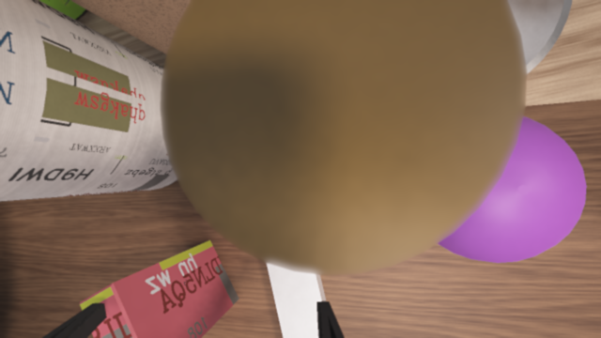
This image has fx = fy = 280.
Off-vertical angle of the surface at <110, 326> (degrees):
90
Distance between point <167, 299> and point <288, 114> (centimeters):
12.3
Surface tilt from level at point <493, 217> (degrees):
23
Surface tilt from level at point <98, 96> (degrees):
90
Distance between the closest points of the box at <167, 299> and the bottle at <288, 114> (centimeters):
7.3
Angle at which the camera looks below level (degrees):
78
